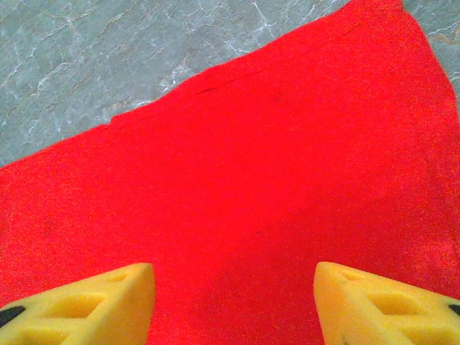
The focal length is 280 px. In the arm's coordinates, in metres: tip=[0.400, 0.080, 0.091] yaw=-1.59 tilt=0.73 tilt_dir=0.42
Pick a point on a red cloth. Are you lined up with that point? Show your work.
Red cloth: pixel (307, 151)
Spot straight below the gripper: (278, 255)
Gap right in the image ~ 0.019 m
Gap up in the image ~ 0.057 m
Image right, in the arm's axes = (cos(yaw), sin(yaw)) = (cos(-1.59), sin(-1.59)) = (-0.019, -1.000)
Image up, in the arm's axes = (-sin(yaw), cos(yaw)) = (1.000, -0.019)
Move = gap right * image right + gap up * image up = 0.019 * (-0.019, -1.000) + 0.057 * (1.000, -0.019) = (0.057, -0.020) m
Goal = tip + move = (0.400, 0.080) + (0.057, -0.020) = (0.457, 0.060) m
Distance to move = sqrt(0.057**2 + (-0.020)**2) = 0.060 m
Lined up (within 0.02 m)? 0.060 >= 0.02, so no
